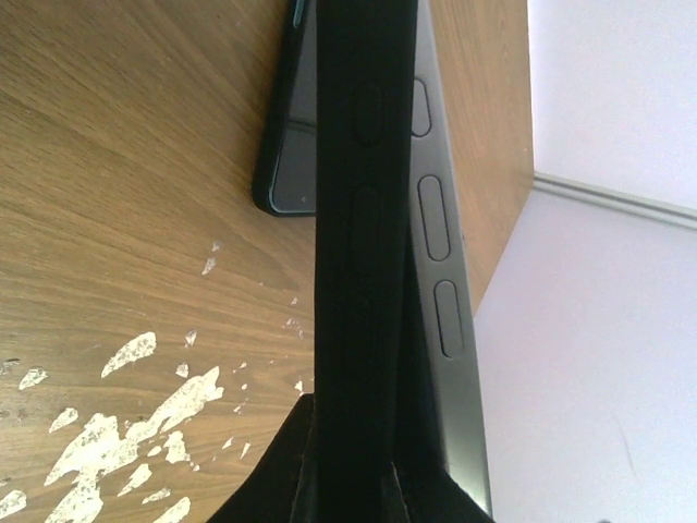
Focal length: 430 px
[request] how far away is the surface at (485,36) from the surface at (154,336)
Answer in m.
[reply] 0.378
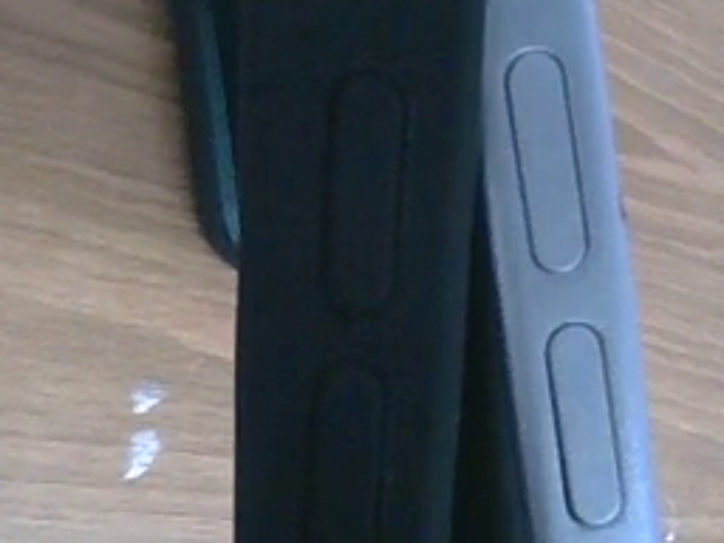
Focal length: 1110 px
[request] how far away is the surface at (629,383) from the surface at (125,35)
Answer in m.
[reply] 0.147
